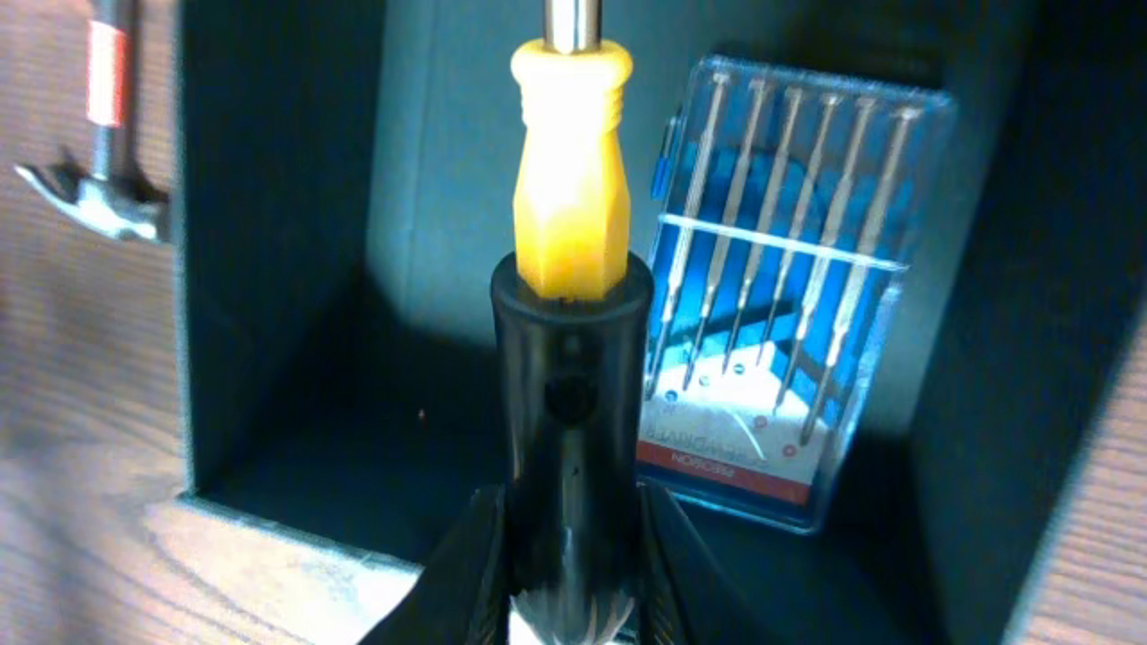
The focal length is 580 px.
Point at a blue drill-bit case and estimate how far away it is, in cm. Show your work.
Location: (735, 454)
Edge pixels: (702, 502), (825, 73)
Span in pixels = √((825 - 702)² + (502 - 73)²) = 446 px
Real span ≈ 13.6 cm
Depth = focal length · real span / span in pixels = 580 · 13.6 / 446 = 17.7 cm
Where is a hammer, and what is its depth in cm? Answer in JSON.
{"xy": [104, 197], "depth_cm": 22.3}
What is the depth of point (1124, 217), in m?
0.104
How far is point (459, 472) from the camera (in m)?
0.189
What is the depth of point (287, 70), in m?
0.160
